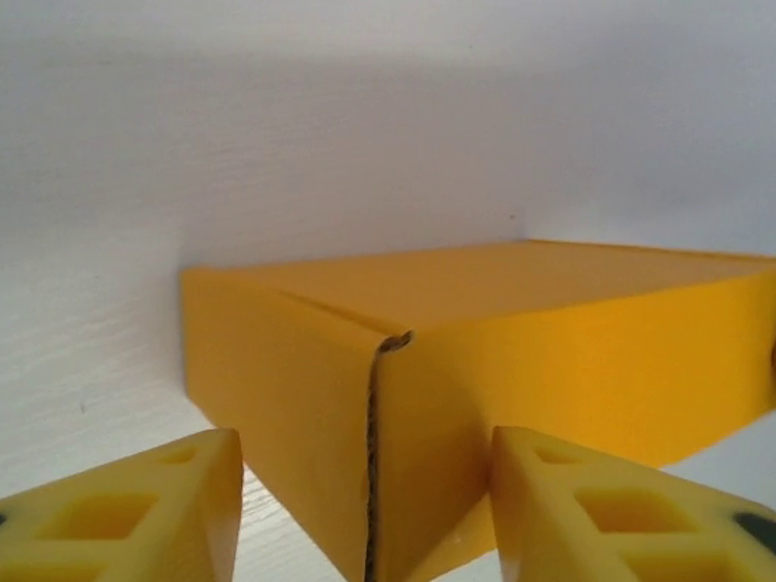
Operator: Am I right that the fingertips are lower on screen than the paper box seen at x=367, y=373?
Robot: yes
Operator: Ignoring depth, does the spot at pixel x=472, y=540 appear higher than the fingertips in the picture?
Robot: no
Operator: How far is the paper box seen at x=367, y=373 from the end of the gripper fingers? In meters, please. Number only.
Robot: 0.019
